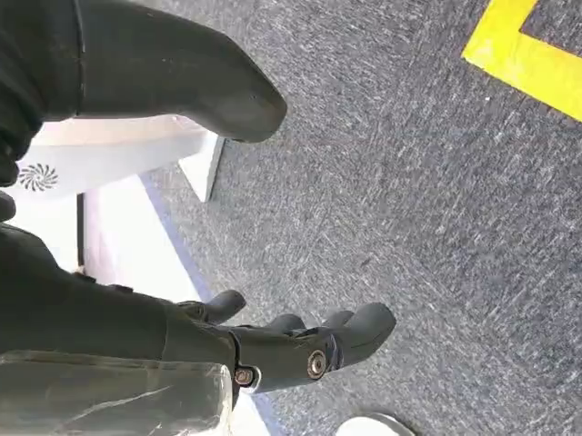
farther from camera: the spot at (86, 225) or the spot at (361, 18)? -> The spot at (86, 225) lies farther out.
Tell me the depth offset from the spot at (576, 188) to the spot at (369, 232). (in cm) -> 28.4cm more distance.
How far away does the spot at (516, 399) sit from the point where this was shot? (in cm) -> I'd estimate 57.6cm.
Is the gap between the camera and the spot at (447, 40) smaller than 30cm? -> no
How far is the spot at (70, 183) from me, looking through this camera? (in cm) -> Around 109.3cm.
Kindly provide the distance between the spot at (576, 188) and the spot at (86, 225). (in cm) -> Around 316.7cm, point to point.
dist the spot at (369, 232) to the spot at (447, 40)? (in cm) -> That's roughly 35.5cm.
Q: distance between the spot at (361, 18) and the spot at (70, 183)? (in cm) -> roughly 87.8cm
